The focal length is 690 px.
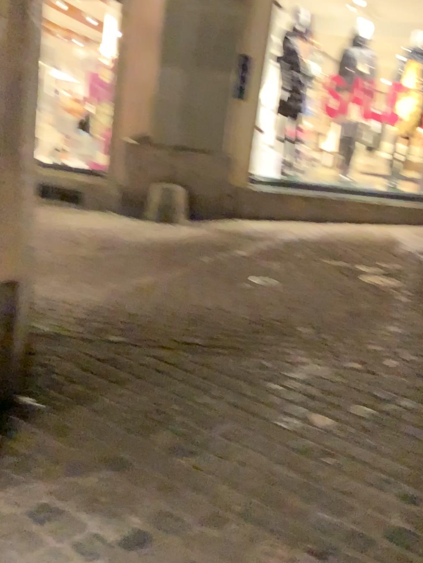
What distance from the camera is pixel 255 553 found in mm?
1772

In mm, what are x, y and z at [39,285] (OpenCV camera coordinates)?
(-986, 25, 3921)

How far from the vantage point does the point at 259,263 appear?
16.4 feet

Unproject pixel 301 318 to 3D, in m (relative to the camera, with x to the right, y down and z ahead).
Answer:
(0.48, 0.20, 3.67)

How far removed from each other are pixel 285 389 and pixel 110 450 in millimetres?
818

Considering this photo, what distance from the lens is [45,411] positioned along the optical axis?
2.38 m

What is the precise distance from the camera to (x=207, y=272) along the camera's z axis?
180 inches

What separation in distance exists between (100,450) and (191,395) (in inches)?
20.0

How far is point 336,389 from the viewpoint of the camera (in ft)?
9.02

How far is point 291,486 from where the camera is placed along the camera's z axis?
207 cm

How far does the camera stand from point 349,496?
6.68 feet

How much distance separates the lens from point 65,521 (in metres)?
1.84

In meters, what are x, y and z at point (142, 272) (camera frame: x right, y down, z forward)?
(-0.45, -0.06, 4.45)

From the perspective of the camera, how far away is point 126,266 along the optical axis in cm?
462
